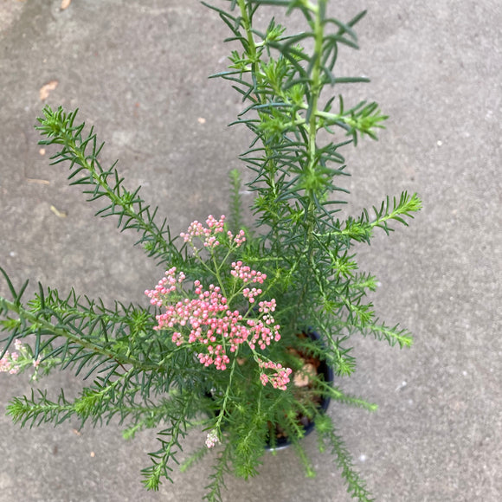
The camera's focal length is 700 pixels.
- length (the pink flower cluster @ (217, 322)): 4.6 inches
